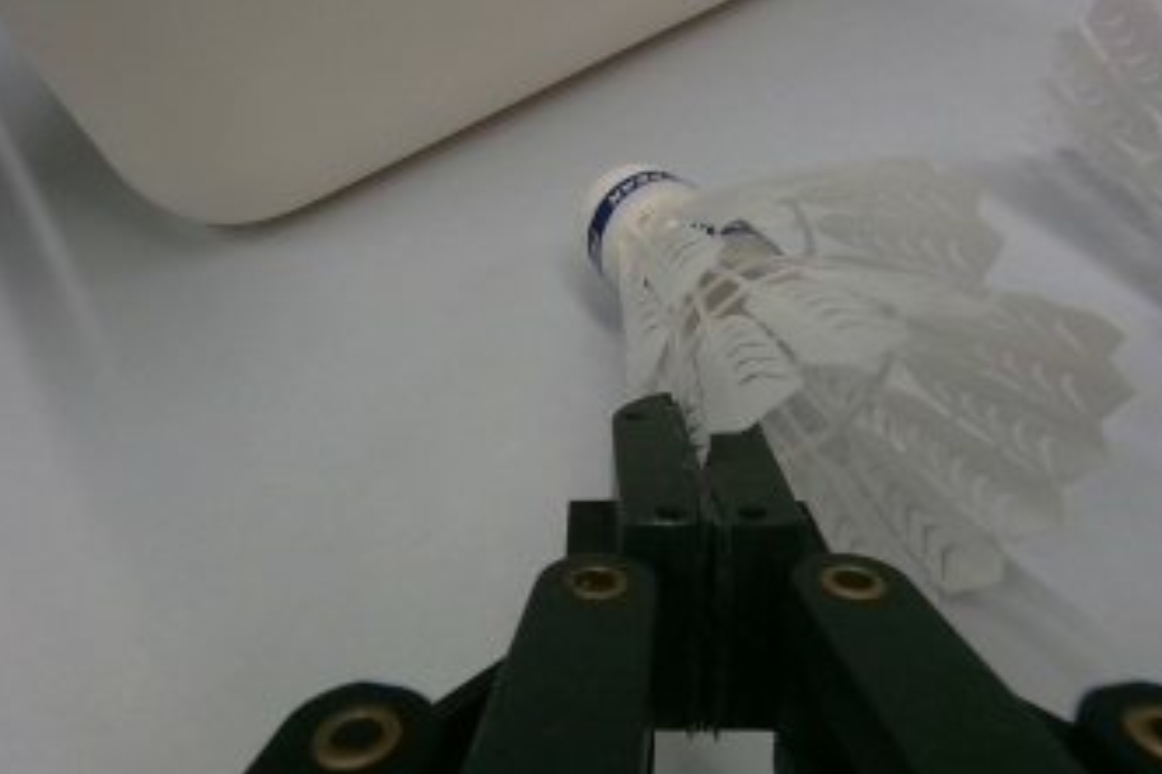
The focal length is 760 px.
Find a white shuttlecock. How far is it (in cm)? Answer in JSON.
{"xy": [817, 313], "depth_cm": 8.8}
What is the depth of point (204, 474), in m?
0.150
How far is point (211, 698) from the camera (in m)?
0.123
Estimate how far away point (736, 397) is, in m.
0.086
